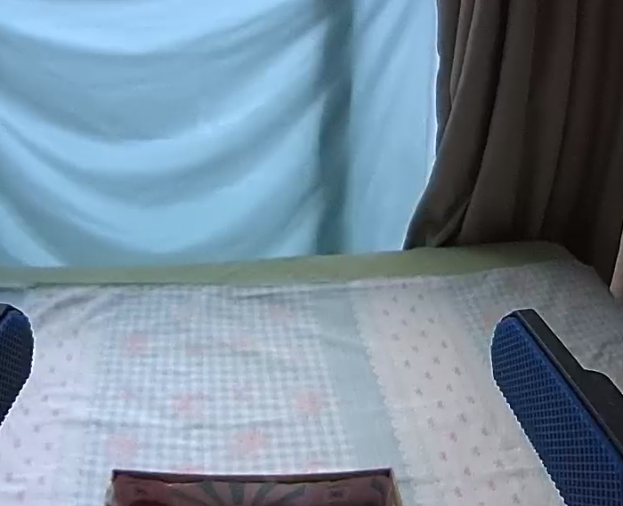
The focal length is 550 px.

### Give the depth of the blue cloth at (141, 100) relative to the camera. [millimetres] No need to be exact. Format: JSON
{"result_mm": 1043}

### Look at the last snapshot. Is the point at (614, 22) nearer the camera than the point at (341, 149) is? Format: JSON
{"result": true}

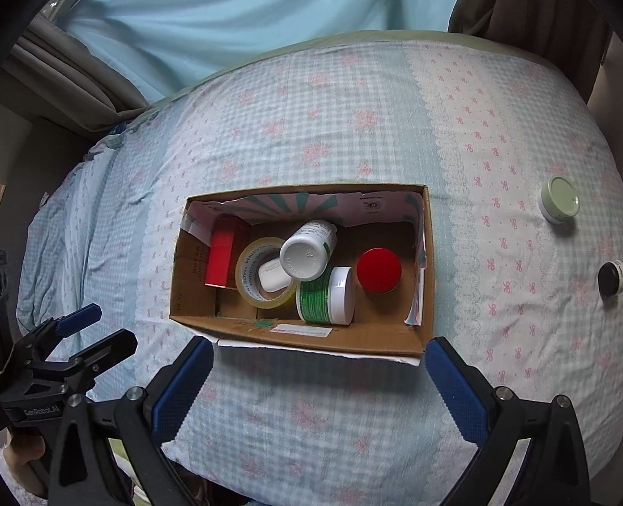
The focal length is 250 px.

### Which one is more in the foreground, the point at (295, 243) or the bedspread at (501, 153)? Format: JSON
{"result": "point at (295, 243)"}

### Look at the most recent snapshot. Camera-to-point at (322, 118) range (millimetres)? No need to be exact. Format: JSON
{"result_mm": 394}

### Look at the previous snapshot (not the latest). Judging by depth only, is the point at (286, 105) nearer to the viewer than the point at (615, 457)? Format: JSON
{"result": false}

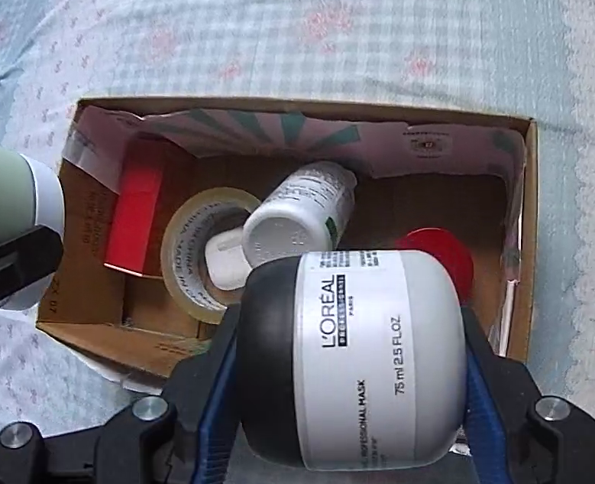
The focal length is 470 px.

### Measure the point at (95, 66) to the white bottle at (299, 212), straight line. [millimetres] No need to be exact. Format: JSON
{"result_mm": 341}

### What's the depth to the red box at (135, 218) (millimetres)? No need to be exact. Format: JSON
{"result_mm": 340}

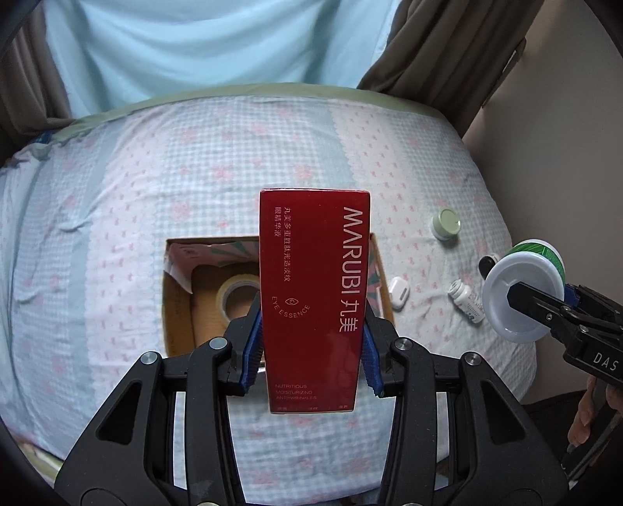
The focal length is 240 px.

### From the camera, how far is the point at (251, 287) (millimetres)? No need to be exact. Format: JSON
{"result_mm": 381}

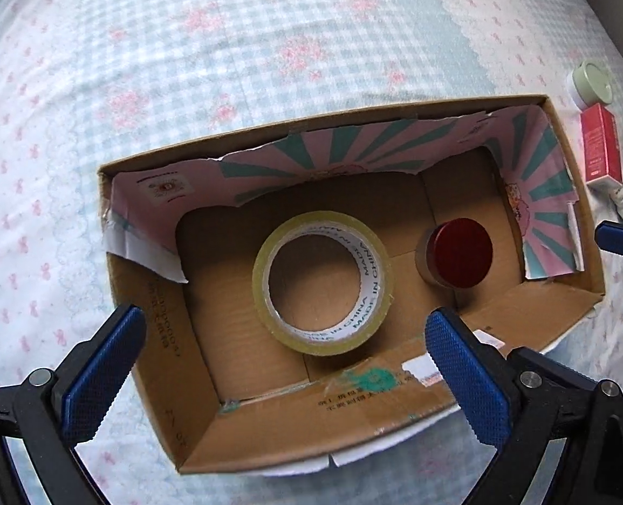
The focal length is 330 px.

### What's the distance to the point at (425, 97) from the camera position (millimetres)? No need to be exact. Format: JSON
{"result_mm": 268}

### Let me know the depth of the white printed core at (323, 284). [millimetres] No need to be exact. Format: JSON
{"result_mm": 248}

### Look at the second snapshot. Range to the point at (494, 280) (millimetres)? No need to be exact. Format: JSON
{"result_mm": 261}

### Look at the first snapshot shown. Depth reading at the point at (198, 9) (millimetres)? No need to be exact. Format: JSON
{"result_mm": 963}

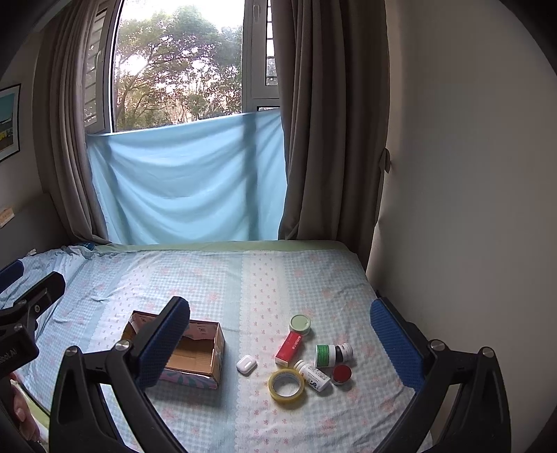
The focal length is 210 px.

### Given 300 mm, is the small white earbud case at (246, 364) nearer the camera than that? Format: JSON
{"result": false}

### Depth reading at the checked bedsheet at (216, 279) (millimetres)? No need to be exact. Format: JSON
{"result_mm": 829}

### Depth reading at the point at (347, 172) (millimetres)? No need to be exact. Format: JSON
{"result_mm": 903}

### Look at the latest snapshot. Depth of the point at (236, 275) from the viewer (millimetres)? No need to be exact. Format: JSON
{"result_mm": 843}

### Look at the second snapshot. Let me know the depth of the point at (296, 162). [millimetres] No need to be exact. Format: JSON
{"result_mm": 387}

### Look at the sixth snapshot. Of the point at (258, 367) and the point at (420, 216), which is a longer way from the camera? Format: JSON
{"result": "point at (420, 216)"}

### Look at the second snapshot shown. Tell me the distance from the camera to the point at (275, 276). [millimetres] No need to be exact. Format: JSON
{"result_mm": 334}

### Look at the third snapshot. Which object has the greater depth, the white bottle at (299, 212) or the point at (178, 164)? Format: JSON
{"result": "point at (178, 164)"}

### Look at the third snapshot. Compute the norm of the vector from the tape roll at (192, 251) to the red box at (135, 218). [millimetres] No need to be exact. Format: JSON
{"result_mm": 50}

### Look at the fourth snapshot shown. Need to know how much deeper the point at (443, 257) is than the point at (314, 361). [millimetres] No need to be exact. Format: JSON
{"result_mm": 389}

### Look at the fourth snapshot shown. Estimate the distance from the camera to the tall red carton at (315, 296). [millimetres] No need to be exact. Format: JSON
{"result_mm": 83}

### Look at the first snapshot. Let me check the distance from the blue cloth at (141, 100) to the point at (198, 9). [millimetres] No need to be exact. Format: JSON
{"result_mm": 221}

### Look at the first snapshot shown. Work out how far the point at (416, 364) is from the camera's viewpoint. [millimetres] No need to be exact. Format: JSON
{"result_mm": 826}

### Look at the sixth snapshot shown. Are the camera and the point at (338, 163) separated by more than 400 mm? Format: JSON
{"result": true}

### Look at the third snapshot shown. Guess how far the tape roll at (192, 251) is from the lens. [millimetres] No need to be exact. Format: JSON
{"result_mm": 345}

